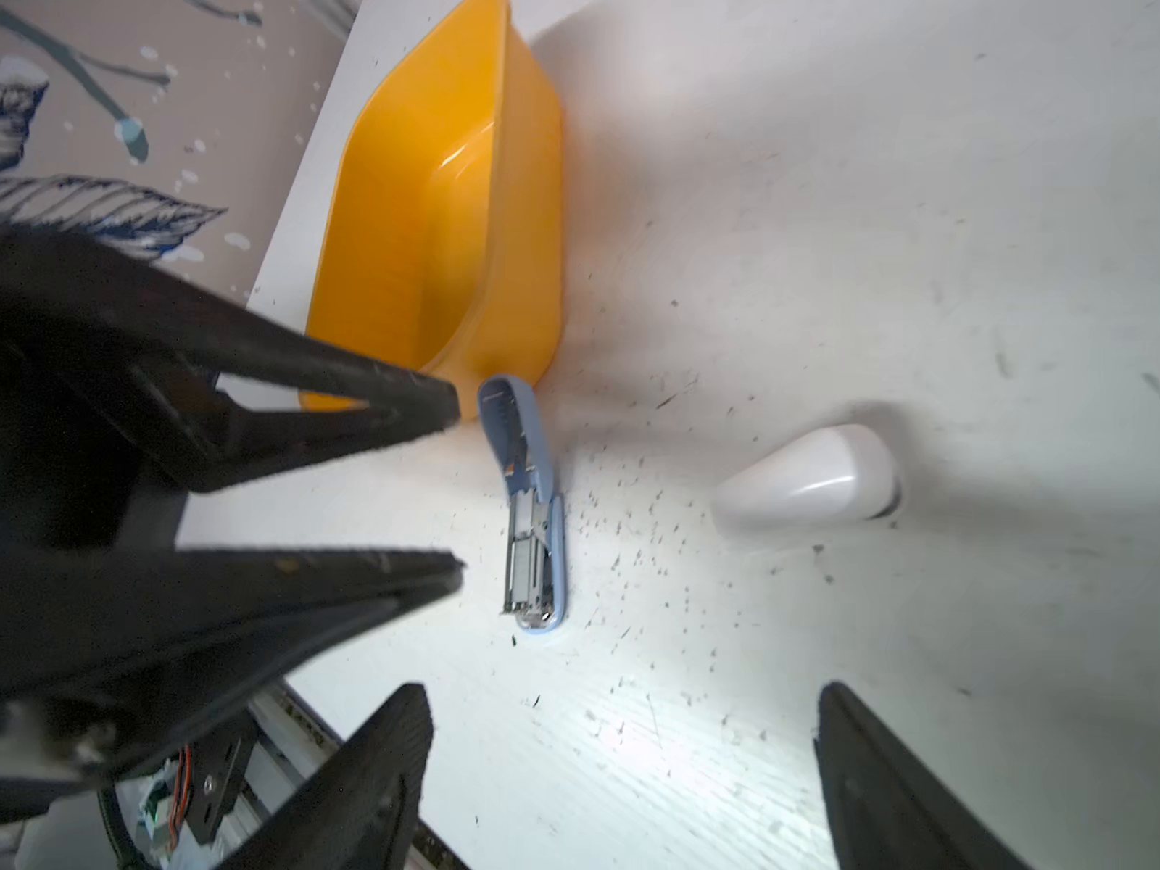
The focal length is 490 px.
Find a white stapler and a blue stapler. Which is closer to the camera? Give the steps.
White stapler: pixel (810, 479), depth: about 14.1 cm
Blue stapler: pixel (531, 519), depth: about 22.5 cm
Depths: 14.1 < 22.5
Answer: white stapler
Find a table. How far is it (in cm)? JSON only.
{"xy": [984, 225], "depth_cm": 17.0}
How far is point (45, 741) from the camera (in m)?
0.08
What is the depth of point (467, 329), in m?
0.21
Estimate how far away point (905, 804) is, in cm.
6.6
